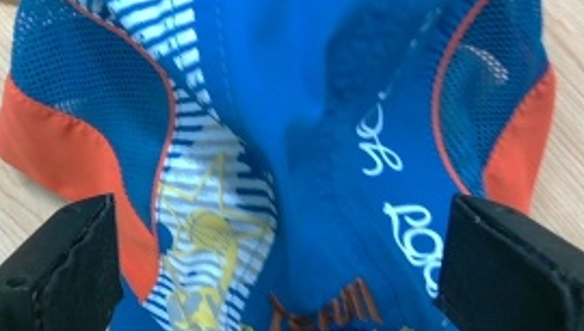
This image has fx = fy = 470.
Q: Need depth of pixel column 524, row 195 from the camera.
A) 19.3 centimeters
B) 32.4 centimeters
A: A)
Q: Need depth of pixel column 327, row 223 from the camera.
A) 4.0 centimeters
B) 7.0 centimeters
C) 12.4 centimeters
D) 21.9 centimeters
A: C)
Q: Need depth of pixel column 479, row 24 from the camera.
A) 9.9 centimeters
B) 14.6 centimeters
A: B)
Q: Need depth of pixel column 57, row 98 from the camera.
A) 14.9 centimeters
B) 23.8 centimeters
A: A)
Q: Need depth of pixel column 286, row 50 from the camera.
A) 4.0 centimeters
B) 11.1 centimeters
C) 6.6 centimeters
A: B)
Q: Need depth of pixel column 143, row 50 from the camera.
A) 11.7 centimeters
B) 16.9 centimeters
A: A)
